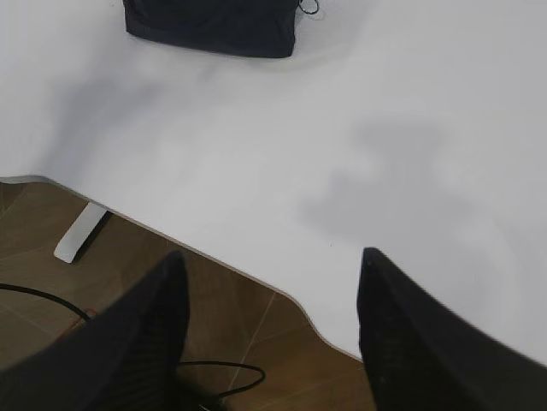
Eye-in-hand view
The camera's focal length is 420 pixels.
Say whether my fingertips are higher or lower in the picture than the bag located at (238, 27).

lower

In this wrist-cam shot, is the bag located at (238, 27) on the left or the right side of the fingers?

left

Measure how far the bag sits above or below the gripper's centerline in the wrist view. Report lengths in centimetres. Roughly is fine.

4 cm up

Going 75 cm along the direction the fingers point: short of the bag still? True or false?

false

